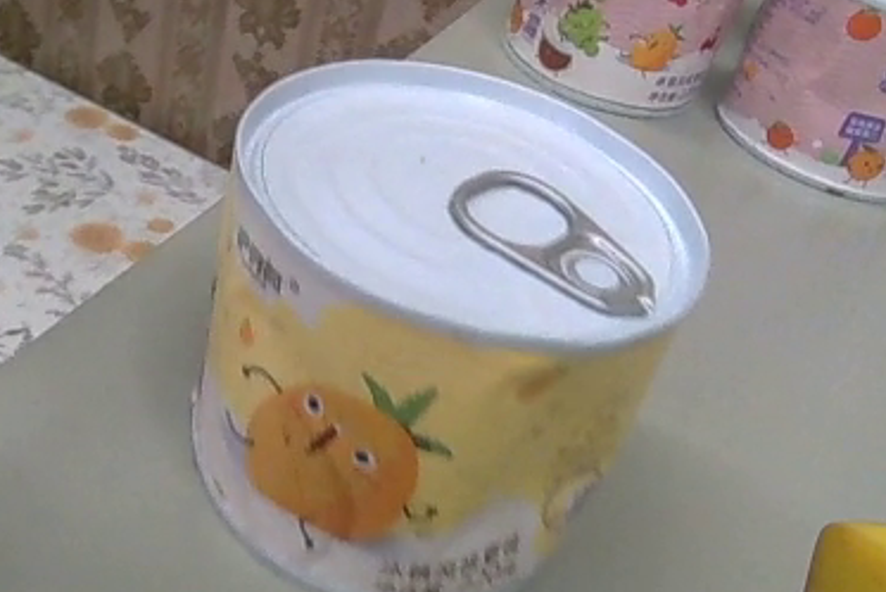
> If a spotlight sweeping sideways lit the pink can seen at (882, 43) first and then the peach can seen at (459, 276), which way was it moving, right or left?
Left
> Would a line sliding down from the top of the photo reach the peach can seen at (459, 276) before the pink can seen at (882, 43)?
No
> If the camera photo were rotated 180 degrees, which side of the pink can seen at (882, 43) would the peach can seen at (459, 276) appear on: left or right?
Right
